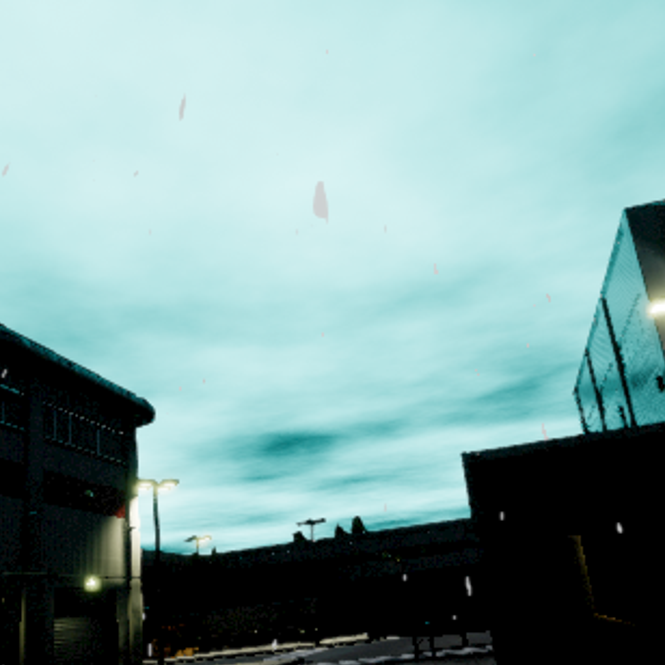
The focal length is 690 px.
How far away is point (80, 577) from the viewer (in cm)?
3026

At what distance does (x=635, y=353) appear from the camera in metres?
28.6

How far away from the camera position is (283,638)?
219ft

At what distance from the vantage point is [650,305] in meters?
20.9

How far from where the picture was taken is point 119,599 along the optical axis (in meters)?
32.8

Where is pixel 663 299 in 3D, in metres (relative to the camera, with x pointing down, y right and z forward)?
(-0.85, 9.86, 20.70)

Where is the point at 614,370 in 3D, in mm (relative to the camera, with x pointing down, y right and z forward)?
(2115, 14096, 34414)

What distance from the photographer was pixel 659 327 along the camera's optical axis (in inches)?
948

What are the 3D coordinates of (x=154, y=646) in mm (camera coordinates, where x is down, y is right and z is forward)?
(28019, -15719, 58419)

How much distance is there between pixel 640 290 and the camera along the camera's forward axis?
25525 millimetres

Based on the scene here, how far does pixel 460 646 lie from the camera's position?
33399mm

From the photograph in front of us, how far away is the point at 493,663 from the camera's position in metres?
22.9
